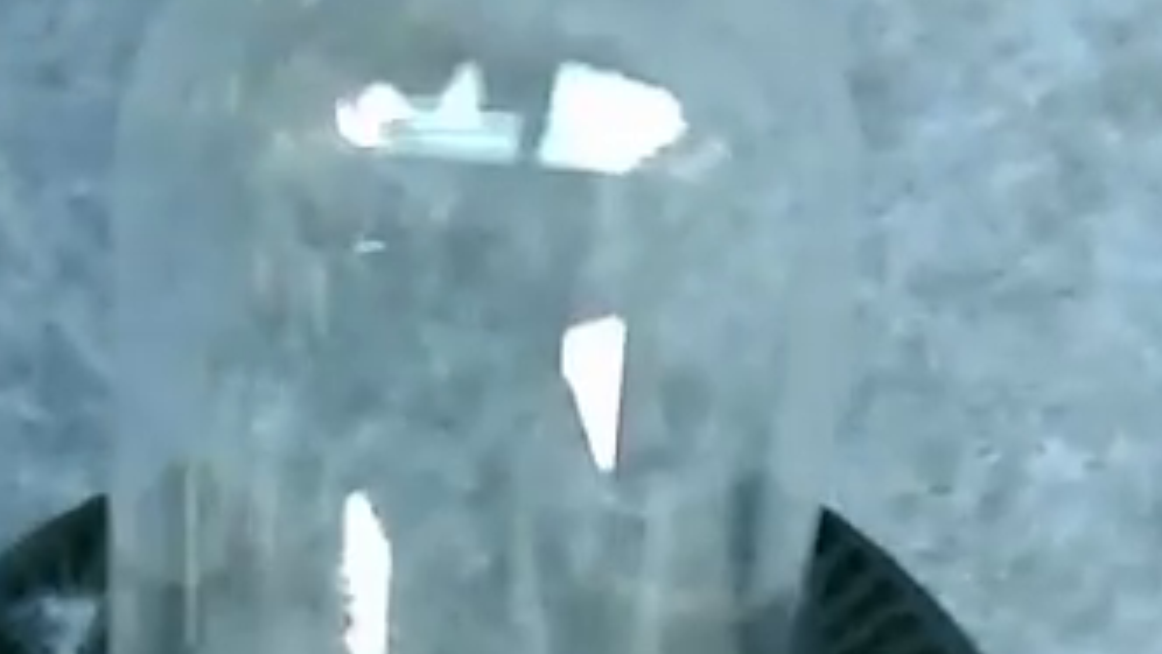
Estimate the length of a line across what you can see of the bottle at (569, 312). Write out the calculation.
Physical span: about 5.1 cm
Edge pixels: (118, 305), (846, 317)
Apparent span = sqrt((846 - 118)^2 + (317 - 305)^2) = 728 px
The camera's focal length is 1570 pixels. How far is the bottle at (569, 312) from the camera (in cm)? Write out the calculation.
Depth = focal length * physical span / apparent span = 1570 * 5.1 / 728 = 11.0 cm
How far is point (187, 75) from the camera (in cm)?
10.3
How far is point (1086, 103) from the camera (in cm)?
11.0
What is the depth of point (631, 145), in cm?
10.2
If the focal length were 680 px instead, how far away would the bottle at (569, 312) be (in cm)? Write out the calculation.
Depth = focal length * physical span / apparent span = 680 * 5.1 / 728 = 4.8 cm
